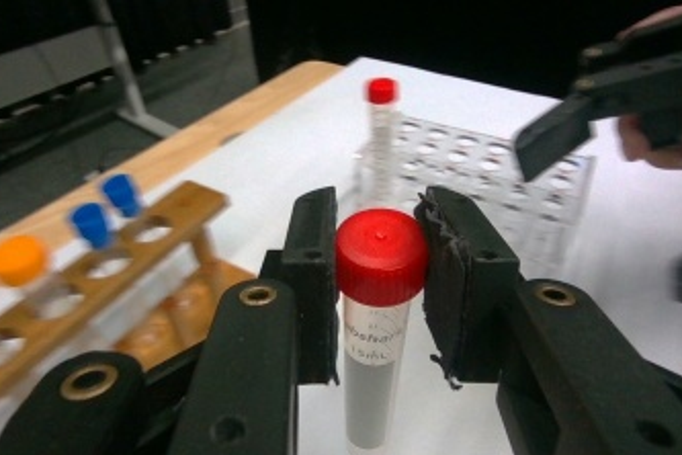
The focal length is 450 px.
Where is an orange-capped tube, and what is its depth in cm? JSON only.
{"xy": [19, 261], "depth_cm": 18.1}
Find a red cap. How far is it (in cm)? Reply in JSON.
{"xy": [381, 257], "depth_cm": 8.9}
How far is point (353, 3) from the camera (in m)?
1.32
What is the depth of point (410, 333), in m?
0.29
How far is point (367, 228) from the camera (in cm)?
9.5
